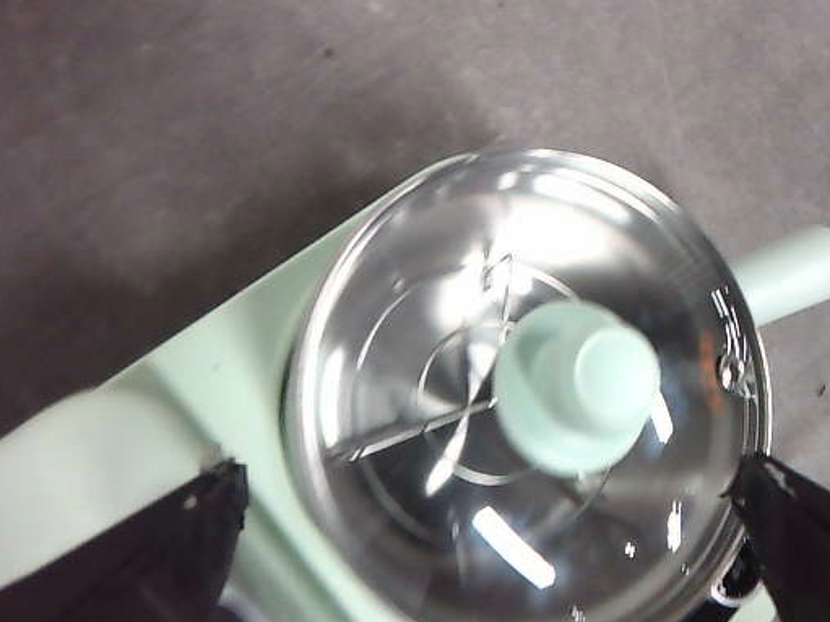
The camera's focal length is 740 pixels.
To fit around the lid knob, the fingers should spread 4.5 cm.
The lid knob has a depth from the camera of 18.8 cm.
